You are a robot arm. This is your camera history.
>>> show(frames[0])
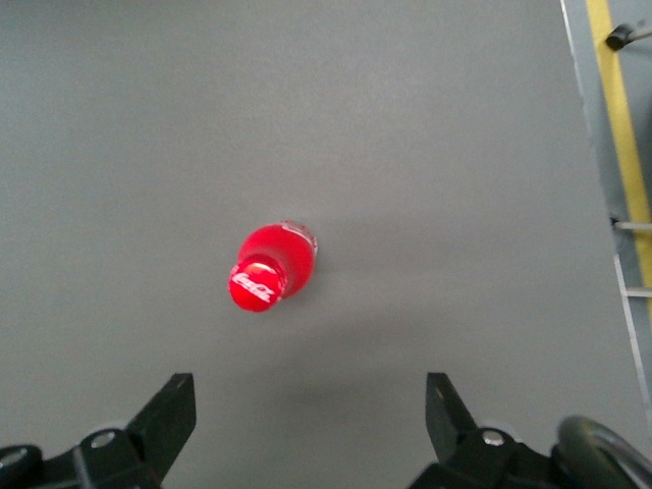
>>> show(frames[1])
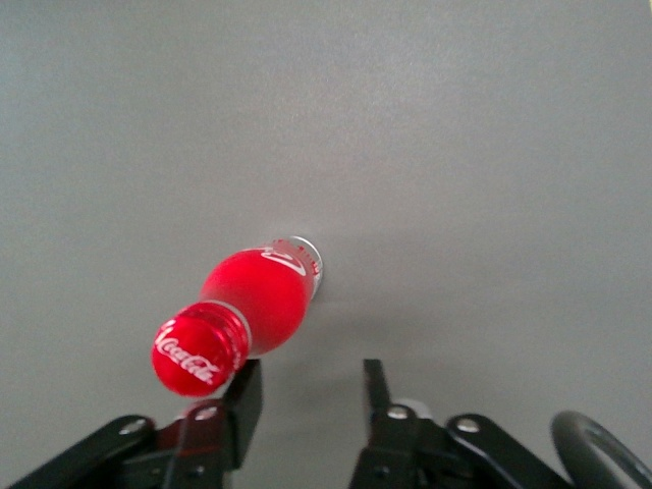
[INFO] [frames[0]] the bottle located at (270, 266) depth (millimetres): 191
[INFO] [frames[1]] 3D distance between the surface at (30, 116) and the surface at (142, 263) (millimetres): 137
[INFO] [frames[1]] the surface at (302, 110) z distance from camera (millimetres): 288
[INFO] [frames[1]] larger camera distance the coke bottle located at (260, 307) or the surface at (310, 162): surface at (310, 162)
